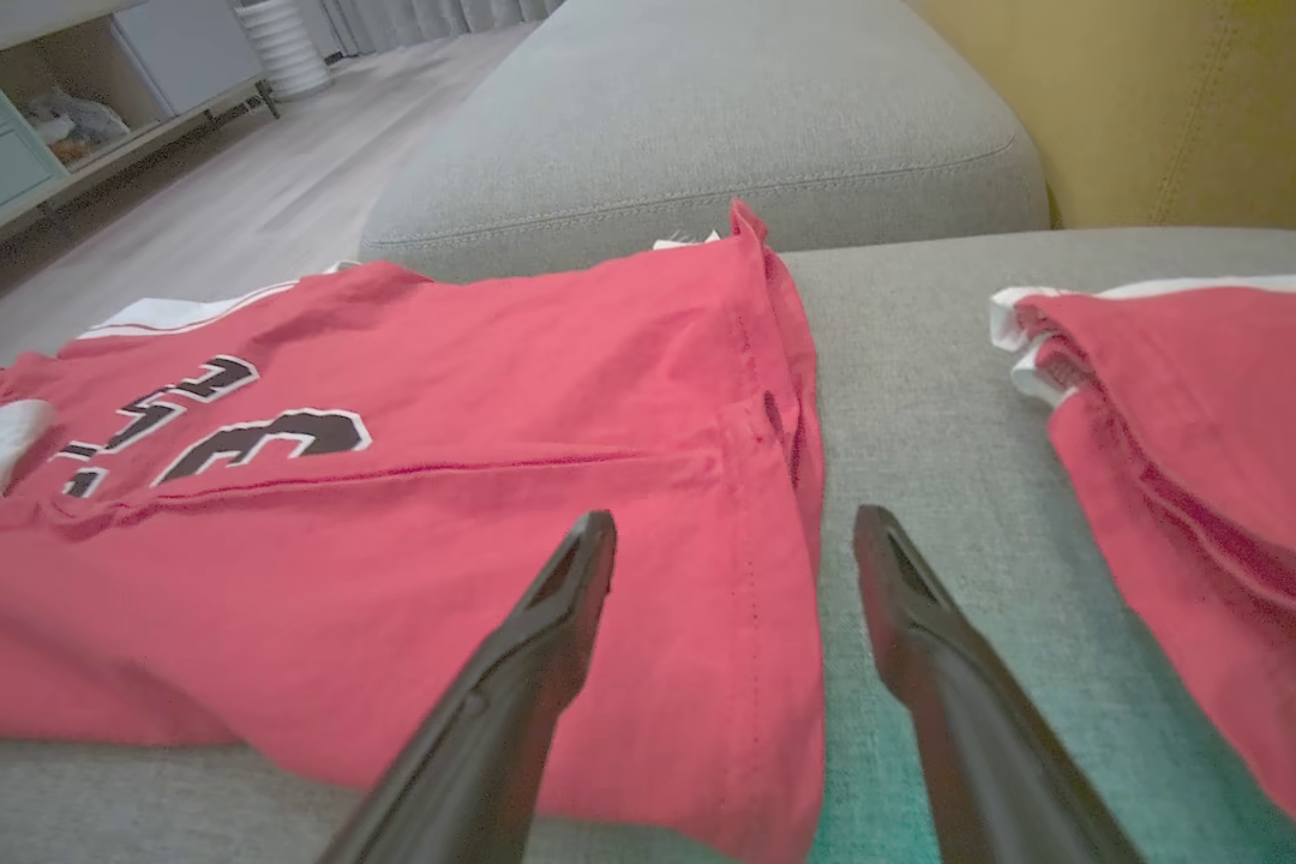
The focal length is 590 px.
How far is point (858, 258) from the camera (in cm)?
26.1
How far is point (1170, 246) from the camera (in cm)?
24.4
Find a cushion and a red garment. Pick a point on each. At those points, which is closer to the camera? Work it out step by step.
Cushion: at (663, 106), depth ≈ 46.2 cm
Red garment: at (247, 589), depth ≈ 14.6 cm
Compare the depths: 14.6 < 46.2
Closer to the camera: red garment
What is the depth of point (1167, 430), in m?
0.108
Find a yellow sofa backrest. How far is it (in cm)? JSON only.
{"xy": [1223, 112], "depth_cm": 30.9}
